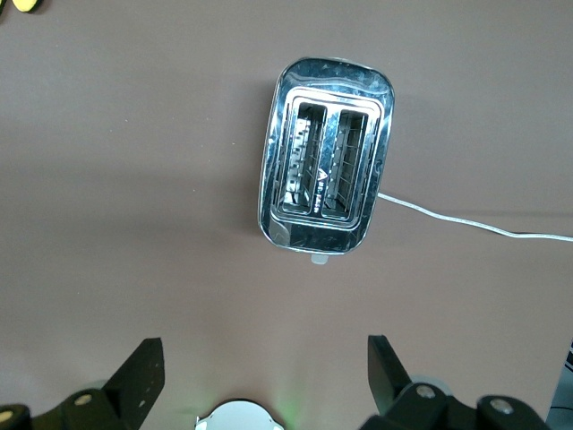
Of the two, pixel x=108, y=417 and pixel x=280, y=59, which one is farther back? Pixel x=280, y=59 is the farther one.
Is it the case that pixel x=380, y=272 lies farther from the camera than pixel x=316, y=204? Yep.
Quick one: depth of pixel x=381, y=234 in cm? 65.4 centimeters from the camera.
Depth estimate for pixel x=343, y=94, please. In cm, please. Its depth is about 42.2 centimeters.
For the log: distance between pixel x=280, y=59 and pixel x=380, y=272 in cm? Approximately 42.9 centimeters.
